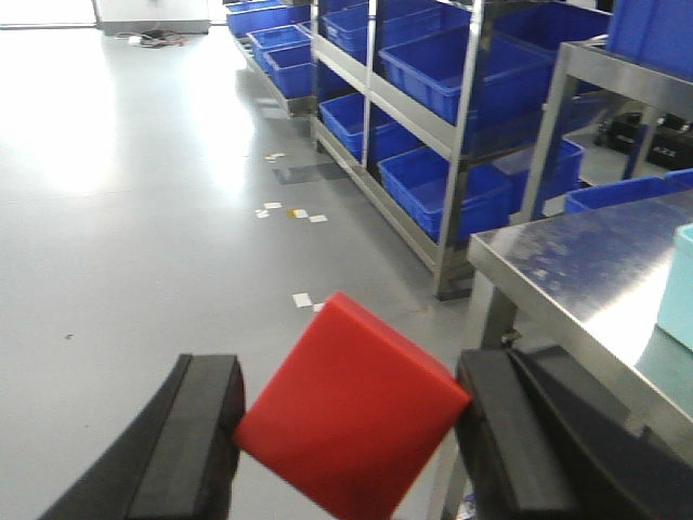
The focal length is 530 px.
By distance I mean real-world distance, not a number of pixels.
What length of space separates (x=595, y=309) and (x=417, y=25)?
5.929 ft

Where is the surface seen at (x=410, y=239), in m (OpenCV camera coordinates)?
(0.223, -0.006, 1.834)

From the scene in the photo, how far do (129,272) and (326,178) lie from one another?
0.995m

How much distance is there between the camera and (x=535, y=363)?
0.112m

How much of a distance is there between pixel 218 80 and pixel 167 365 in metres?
2.652

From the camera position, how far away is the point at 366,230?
2097 mm

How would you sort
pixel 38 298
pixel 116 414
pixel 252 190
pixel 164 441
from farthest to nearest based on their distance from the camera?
pixel 252 190
pixel 38 298
pixel 116 414
pixel 164 441

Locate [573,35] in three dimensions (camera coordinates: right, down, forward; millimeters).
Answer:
(776, -706, 1840)

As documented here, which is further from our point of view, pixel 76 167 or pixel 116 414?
pixel 76 167

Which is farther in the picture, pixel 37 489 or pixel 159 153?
pixel 159 153

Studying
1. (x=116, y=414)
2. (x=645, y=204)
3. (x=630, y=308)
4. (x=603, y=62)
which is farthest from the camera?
(x=116, y=414)

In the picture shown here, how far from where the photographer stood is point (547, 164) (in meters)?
1.222

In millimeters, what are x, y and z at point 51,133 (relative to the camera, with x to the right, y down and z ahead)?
(-1517, -556, 2774)

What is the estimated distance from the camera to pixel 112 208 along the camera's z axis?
2161 mm

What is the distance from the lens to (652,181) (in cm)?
135.8

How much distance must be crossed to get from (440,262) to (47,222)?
1491 millimetres

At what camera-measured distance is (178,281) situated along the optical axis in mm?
1781

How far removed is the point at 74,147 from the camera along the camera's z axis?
8.681 feet

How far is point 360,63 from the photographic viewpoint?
2023 millimetres

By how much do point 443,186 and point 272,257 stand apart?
0.697 metres

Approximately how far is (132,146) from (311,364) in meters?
2.831

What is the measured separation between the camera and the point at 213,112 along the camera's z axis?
10.315 feet
